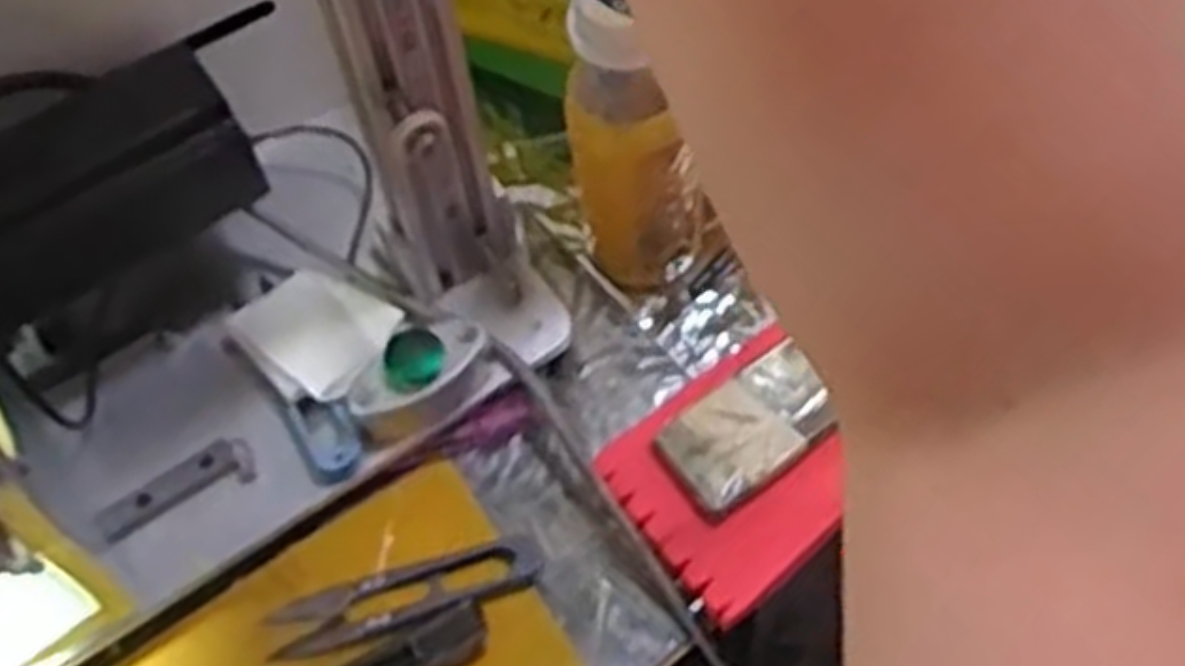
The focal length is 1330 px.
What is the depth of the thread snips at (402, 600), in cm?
49.9
